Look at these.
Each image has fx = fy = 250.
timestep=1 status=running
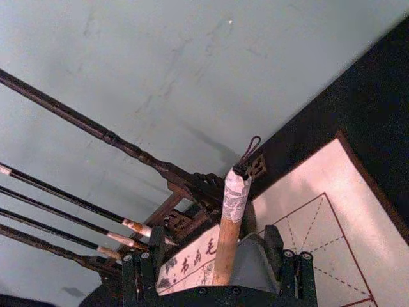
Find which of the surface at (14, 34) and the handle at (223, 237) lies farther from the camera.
The surface at (14, 34).

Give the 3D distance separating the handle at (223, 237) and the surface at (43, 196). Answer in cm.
~48.1 cm.

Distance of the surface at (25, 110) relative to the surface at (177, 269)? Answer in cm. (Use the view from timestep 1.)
~34.8 cm.

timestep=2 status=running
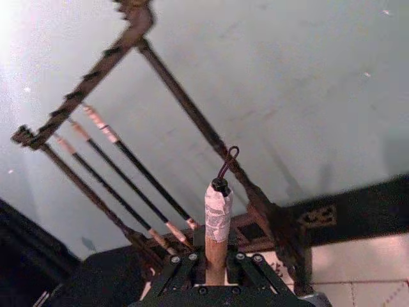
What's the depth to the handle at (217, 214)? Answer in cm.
~13.4 cm.

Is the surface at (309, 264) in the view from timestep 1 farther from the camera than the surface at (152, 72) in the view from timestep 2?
No.

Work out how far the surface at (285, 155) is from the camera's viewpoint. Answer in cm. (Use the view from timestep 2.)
~38.8 cm.

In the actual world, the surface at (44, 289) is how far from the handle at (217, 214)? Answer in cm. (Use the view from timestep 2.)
~105.5 cm.

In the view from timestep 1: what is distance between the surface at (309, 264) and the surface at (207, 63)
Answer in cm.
~26.9 cm.

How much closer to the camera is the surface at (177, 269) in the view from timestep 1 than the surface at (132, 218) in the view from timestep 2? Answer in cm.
23.1 cm.

